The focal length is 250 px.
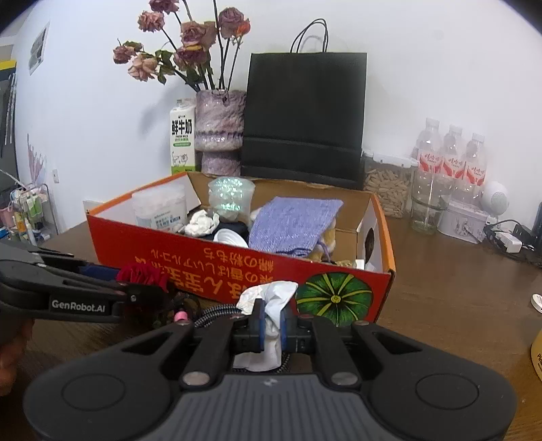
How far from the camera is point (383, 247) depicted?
20.6 centimetres

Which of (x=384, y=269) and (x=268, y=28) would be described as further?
(x=268, y=28)

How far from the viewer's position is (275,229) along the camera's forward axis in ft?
0.888

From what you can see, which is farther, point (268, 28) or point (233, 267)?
point (268, 28)

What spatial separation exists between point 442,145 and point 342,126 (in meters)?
0.242

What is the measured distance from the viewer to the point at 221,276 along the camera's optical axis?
0.683 feet

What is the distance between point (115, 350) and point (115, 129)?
3.397ft

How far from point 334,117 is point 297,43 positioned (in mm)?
258

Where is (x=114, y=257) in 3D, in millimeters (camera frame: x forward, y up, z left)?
(254, -15, 184)

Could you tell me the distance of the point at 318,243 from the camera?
235mm

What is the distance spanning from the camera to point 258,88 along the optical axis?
46.0 cm

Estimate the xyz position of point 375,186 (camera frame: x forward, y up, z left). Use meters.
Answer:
(0.465, 0.117, -0.206)

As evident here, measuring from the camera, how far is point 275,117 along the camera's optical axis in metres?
0.475

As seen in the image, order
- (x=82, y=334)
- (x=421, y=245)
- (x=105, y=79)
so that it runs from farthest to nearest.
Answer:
(x=105, y=79) > (x=421, y=245) > (x=82, y=334)

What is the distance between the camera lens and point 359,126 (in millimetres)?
416

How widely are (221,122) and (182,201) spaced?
0.306 meters

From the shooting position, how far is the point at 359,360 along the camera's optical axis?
0.075 m

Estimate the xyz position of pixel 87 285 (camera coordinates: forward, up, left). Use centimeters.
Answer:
(11.5, -2.3, 10.6)

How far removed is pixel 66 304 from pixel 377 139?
0.614 meters

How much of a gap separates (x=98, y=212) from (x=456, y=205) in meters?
0.594

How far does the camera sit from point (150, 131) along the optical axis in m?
0.722

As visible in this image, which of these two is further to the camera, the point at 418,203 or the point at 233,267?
the point at 418,203

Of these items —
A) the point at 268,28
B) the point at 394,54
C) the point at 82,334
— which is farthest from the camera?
the point at 268,28
